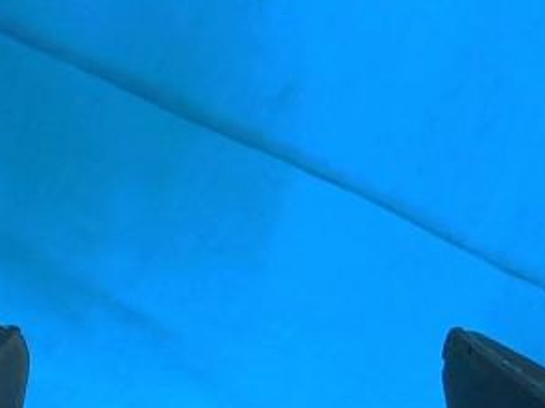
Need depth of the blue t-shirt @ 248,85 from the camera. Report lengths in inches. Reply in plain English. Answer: I'd say 8.5 in.
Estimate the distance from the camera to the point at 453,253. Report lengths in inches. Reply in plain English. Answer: Approximately 10.3 in.
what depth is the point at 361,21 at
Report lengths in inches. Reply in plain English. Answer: It's 8.8 in away.
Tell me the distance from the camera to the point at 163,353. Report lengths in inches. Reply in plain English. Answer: About 9.1 in from the camera.
